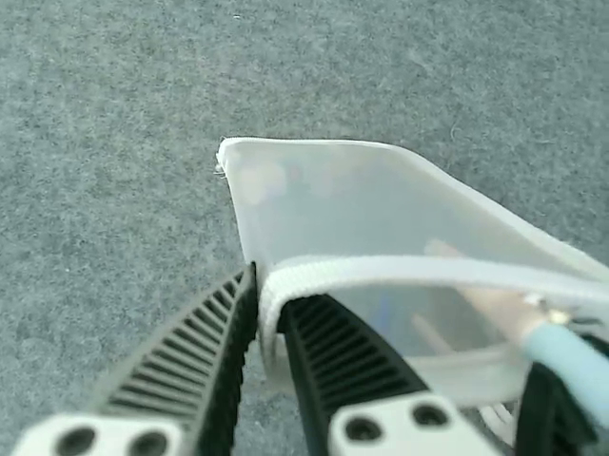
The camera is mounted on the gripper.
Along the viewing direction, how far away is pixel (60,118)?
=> Close to 277 millimetres.
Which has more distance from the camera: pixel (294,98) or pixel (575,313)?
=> I think pixel (294,98).
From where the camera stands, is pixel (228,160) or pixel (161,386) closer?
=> Pretty sure it's pixel (161,386).
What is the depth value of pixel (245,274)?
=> 132 millimetres from the camera.
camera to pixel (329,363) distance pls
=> It's 93 millimetres away.
